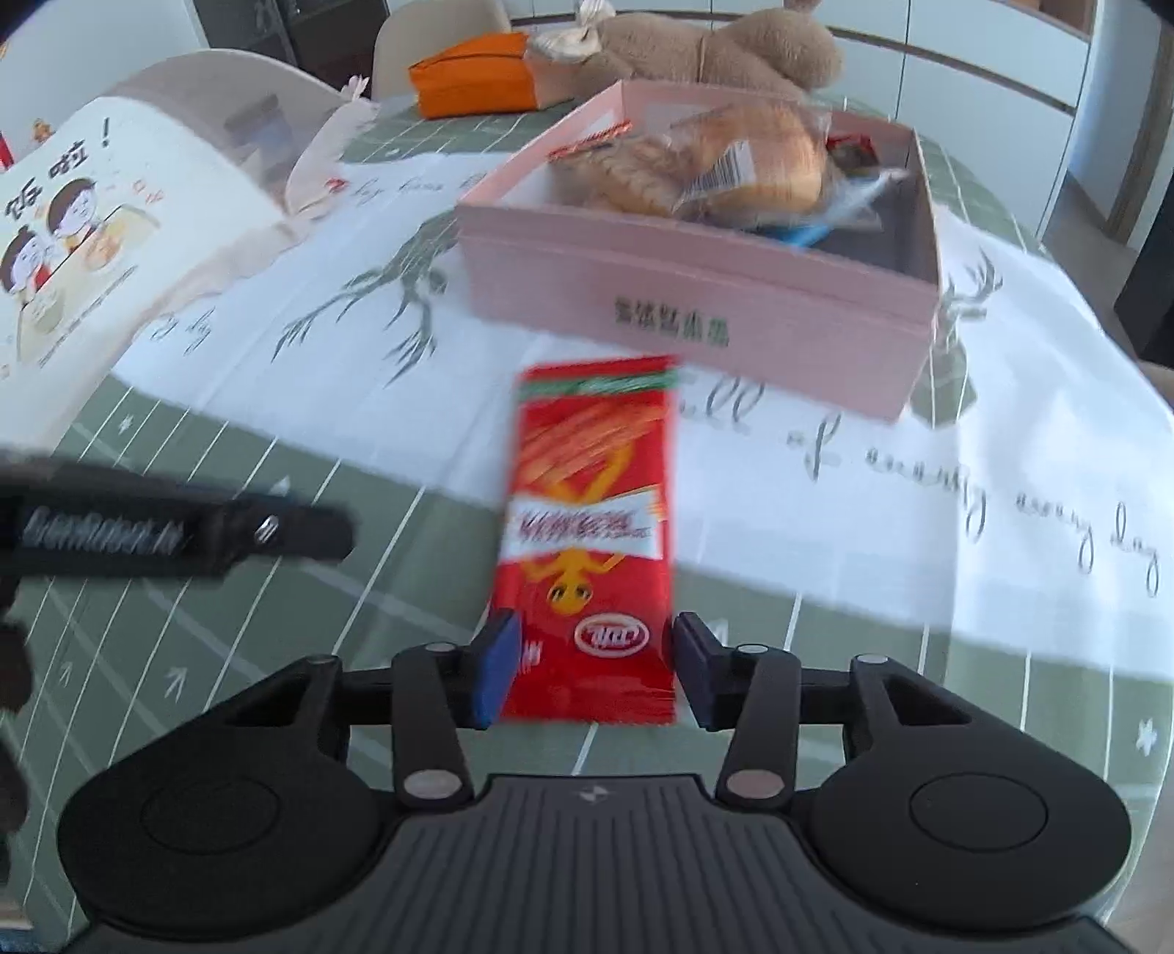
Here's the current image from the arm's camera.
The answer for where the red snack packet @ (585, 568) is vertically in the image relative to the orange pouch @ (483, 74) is down.
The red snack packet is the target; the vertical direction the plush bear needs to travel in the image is down.
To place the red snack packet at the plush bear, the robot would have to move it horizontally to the right in the image.
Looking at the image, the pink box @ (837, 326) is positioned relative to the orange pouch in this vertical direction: down.
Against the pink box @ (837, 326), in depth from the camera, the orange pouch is farther.
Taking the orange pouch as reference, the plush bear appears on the right side in the photo.
